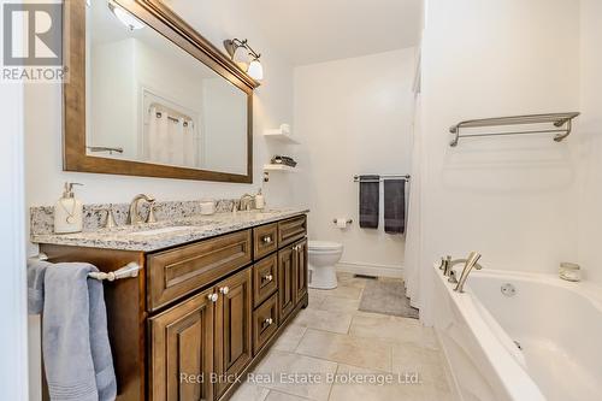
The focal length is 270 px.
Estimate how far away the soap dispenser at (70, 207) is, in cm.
97.4
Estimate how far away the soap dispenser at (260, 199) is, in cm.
237.3
